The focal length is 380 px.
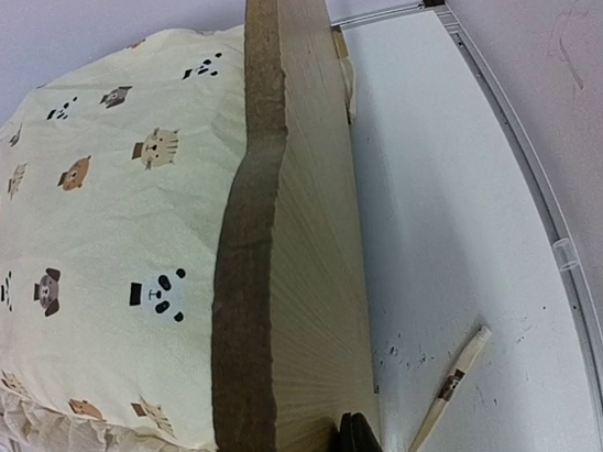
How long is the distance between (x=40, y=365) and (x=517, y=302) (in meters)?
0.358

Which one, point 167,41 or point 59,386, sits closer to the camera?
point 59,386

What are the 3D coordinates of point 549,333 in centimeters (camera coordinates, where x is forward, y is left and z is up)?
(25.1, -20.0, -8.6)

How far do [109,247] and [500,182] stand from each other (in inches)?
12.61

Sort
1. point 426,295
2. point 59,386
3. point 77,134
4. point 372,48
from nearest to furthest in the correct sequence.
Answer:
point 59,386 < point 77,134 < point 426,295 < point 372,48

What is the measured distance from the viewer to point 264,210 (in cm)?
6.3

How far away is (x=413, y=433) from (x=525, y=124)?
0.310 metres

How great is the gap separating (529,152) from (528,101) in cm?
5.1

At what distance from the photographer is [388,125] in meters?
0.375

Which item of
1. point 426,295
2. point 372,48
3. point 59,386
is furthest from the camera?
point 372,48

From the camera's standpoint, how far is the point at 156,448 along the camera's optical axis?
190 millimetres

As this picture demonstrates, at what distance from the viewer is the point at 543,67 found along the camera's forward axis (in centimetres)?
27.1

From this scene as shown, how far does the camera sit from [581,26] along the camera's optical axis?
0.650ft

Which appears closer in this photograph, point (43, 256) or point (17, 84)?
point (43, 256)

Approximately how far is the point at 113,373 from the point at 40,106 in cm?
28.3

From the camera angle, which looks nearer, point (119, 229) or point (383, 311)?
point (119, 229)

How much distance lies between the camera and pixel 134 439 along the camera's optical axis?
0.640ft

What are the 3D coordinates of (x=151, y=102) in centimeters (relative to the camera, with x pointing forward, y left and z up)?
(24.6, 10.7, 8.8)

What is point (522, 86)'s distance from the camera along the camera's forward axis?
12.58 inches

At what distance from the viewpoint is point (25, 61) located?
46.2 cm

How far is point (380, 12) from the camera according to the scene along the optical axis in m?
0.470

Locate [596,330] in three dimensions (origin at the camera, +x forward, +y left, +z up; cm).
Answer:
(24.0, -24.7, -8.6)

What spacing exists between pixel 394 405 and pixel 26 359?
0.274 m
